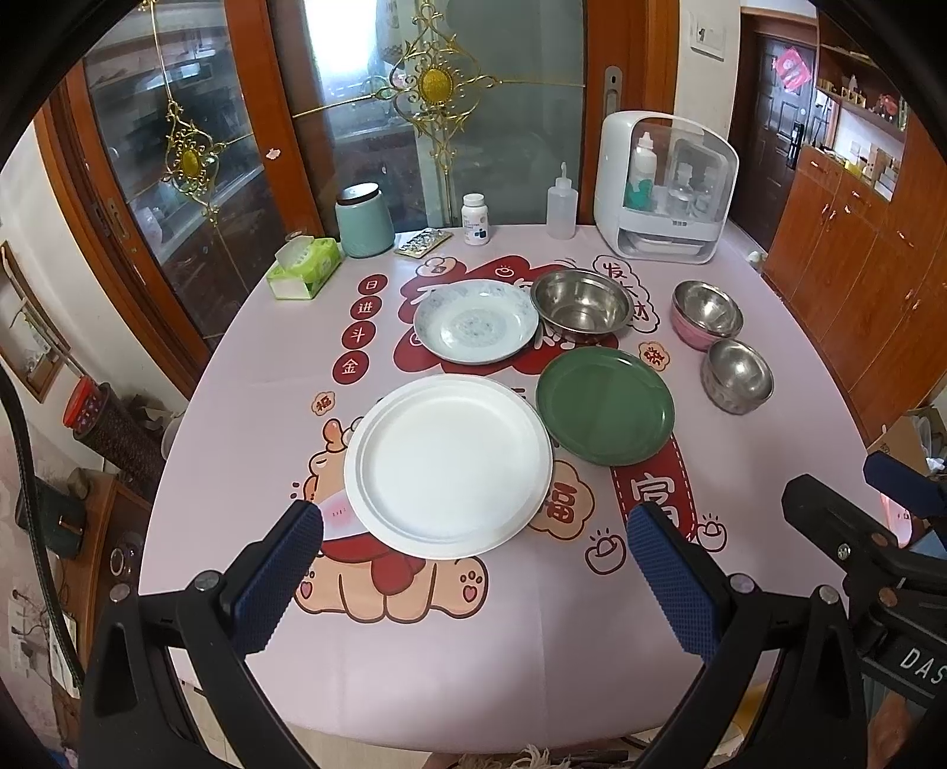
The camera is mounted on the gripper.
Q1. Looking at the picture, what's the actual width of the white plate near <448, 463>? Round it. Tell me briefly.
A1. It measures about 9 in.

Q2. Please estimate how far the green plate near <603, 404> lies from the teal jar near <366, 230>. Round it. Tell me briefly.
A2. It's about 21 in.

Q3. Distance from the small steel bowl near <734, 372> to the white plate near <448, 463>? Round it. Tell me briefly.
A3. It's about 16 in.

